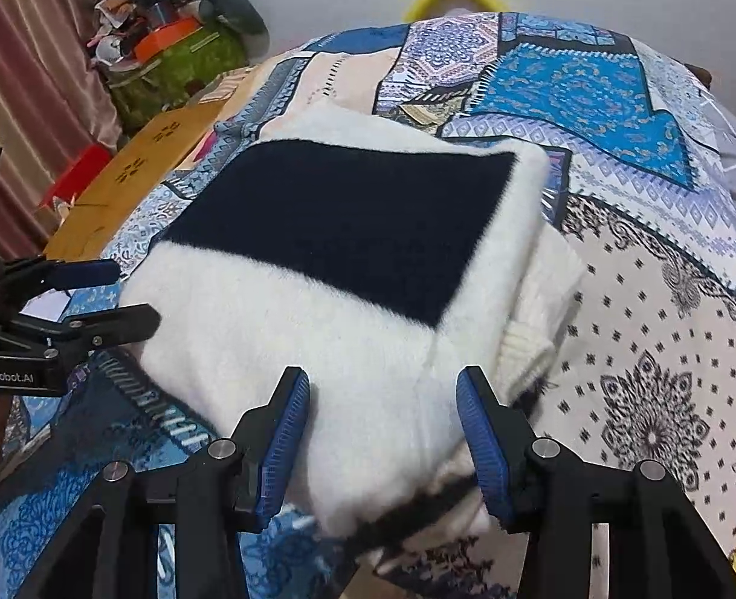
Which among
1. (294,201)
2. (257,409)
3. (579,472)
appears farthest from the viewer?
(294,201)

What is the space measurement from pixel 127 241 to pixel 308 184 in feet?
1.10

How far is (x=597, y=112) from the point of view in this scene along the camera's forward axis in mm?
332

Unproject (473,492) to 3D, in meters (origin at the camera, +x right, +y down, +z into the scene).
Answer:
(0.038, 0.071, 0.121)

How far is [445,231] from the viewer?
14.7cm

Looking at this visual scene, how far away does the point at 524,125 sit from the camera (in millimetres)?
292

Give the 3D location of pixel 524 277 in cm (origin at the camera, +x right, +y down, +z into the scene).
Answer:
(6.4, -0.9, 14.4)

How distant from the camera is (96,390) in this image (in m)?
0.20

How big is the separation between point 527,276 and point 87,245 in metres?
0.72

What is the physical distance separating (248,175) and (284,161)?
2.6 cm

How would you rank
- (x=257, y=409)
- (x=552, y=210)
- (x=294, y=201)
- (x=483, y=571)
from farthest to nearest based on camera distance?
(x=552, y=210) > (x=294, y=201) > (x=483, y=571) > (x=257, y=409)

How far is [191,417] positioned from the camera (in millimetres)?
173

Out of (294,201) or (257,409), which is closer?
(257,409)

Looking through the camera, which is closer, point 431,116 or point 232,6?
point 431,116

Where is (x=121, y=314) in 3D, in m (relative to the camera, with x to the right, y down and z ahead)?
(-0.121, 0.008, 0.154)

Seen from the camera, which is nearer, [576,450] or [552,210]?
[576,450]

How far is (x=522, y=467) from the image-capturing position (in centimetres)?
7.1

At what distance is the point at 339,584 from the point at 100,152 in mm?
1237

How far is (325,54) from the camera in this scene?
22.77 inches

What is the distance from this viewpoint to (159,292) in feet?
0.59

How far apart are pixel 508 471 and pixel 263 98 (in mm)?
656

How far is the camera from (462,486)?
119 millimetres

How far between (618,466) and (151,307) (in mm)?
260
